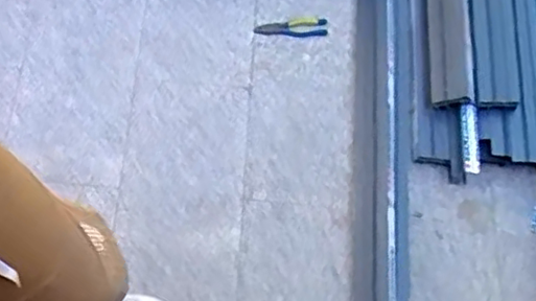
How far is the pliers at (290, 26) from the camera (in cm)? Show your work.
Edge pixels: (253, 28), (327, 28)
Physical size across the line of sight: about 19.2 cm
Size in pixels = 327 - 253 = 74 px
Focal length: about 650 px
Depth = focal length * physical size / size in pixels = 650 * 19.2 / 74 = 168.6 cm
